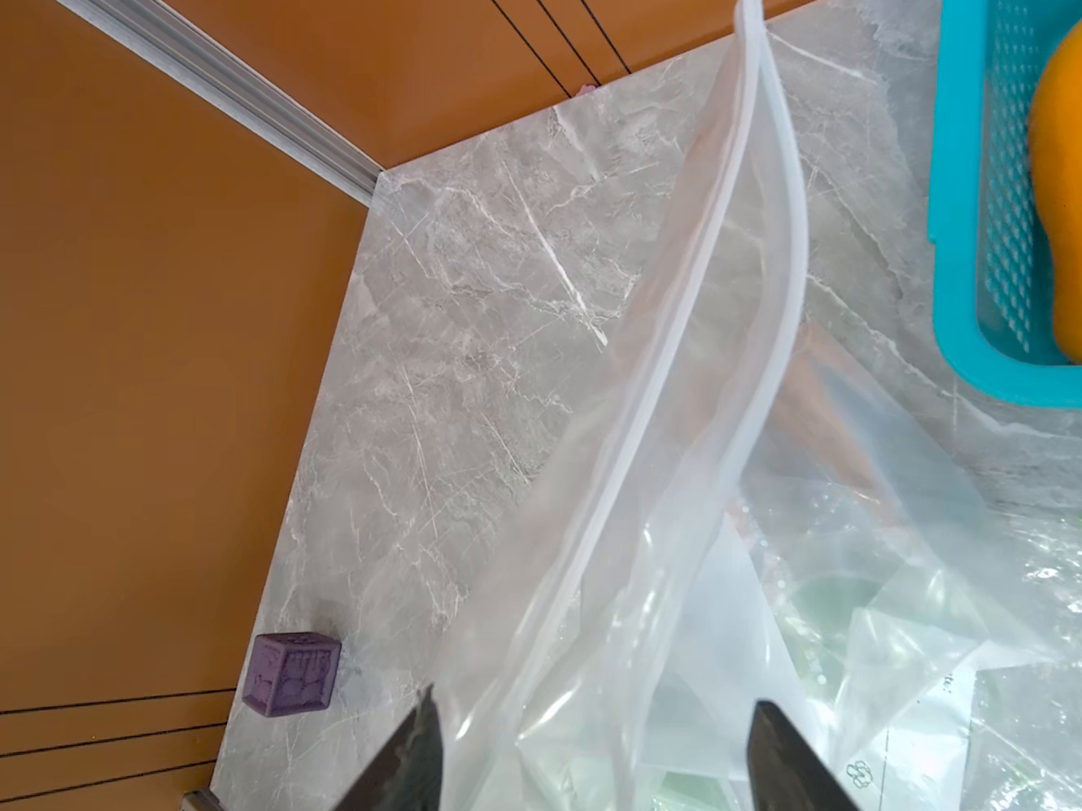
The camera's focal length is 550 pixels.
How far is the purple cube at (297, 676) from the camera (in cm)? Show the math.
Physical span ≈ 7.8 cm
Edge pixels: (246, 665), (334, 684)
Span in the image = √((334 - 246)² + (684 - 665)²) = 90 px
Depth = focal length · physical span / span in the image = 550 · 7.8 / 90 = 47.7 cm
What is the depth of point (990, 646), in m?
0.25
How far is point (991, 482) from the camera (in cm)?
27.0
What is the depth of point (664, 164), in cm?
44.5
